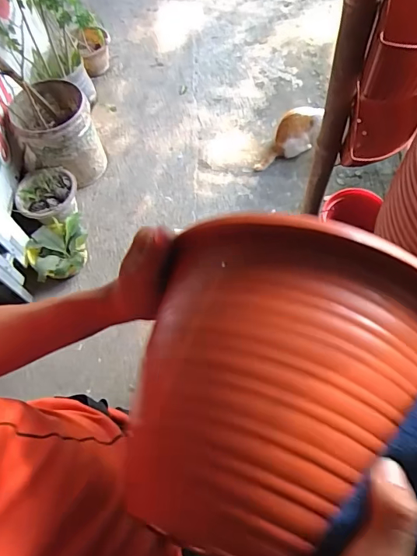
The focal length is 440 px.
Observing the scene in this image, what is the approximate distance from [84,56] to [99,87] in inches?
6.01

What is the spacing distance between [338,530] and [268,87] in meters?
2.21

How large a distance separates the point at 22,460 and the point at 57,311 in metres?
0.15

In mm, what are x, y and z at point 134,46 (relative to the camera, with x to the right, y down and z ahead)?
(-385, -1218, 2270)

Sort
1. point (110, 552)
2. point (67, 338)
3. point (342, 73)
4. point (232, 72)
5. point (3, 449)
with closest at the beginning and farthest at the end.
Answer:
point (3, 449) → point (110, 552) → point (67, 338) → point (342, 73) → point (232, 72)

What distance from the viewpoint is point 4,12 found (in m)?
1.61

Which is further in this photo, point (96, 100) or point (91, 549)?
point (96, 100)

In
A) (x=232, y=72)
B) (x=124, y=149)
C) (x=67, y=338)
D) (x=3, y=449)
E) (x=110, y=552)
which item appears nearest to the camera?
(x=3, y=449)

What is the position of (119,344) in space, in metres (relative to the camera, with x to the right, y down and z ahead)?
(-0.327, 0.241, 1.634)

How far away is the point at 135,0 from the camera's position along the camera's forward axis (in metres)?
2.39

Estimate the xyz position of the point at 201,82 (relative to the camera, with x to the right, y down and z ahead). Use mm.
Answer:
(-37, -976, 2152)

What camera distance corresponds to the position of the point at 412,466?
0.24 meters

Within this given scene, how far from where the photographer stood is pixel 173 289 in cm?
38.8

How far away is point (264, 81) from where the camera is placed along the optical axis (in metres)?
2.14

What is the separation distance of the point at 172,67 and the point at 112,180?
722 millimetres

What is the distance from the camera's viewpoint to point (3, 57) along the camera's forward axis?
5.043ft

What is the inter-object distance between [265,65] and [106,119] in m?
0.85

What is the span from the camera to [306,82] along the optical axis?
6.943 ft

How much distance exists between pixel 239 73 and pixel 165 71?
0.37 metres

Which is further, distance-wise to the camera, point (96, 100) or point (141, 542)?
point (96, 100)

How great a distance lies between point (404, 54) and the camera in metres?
0.54

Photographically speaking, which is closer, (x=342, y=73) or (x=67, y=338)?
(x=67, y=338)

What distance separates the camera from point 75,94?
1.71m
